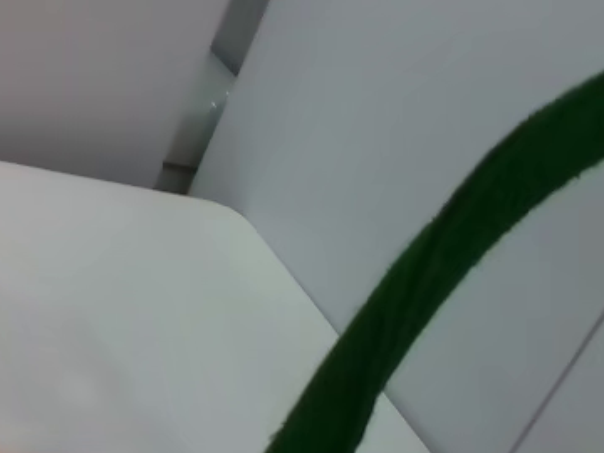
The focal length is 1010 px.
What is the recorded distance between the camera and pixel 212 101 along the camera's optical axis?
2.854ft

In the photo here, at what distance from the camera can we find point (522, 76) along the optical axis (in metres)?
0.59

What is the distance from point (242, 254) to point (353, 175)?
9.8cm

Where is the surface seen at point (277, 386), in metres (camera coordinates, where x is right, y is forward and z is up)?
(-0.014, 0.575, -0.092)

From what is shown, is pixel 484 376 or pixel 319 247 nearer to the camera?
pixel 484 376

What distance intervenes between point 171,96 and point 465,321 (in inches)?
13.99

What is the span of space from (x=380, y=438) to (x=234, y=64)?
408 millimetres

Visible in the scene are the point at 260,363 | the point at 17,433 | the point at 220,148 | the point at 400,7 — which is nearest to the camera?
the point at 17,433

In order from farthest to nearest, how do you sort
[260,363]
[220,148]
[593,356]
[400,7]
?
[220,148], [400,7], [260,363], [593,356]

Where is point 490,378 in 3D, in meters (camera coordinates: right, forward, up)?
(0.106, 0.571, -0.086)

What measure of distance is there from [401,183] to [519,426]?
0.593 feet

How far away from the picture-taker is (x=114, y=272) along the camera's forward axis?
0.61 metres

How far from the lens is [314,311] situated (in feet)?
2.26

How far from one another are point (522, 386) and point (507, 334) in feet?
0.10

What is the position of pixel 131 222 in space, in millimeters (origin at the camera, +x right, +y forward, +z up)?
(-116, 688, 3)

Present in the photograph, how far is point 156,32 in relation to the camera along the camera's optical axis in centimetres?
79.4

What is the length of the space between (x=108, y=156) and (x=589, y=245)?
43.0 cm

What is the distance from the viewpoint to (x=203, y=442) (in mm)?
493

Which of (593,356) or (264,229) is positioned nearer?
(593,356)

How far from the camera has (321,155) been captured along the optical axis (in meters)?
0.73

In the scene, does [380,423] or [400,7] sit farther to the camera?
[400,7]

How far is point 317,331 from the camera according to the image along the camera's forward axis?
66.1cm

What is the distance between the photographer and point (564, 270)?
1.785 feet
